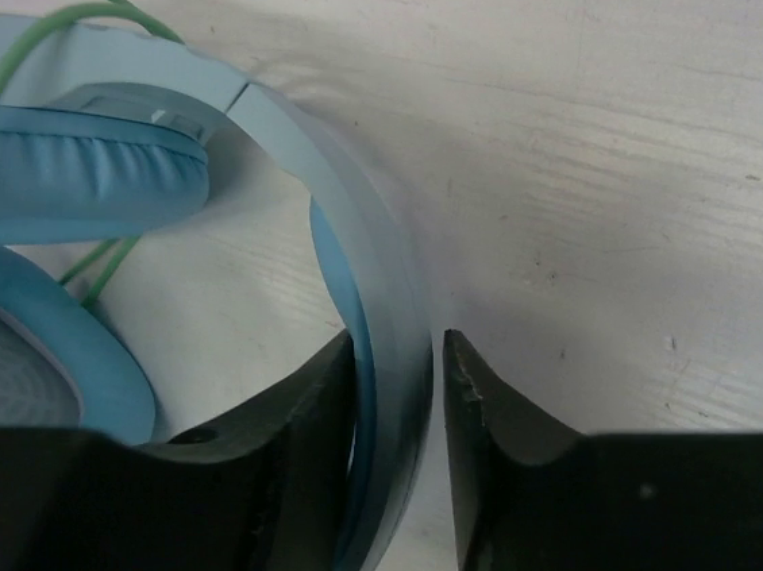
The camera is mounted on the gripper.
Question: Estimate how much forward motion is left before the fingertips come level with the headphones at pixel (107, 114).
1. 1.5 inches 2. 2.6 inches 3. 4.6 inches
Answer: 1.

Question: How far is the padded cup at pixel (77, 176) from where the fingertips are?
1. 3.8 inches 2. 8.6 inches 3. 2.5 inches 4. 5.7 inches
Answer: 1.

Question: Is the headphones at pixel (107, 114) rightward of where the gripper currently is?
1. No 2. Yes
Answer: 1.

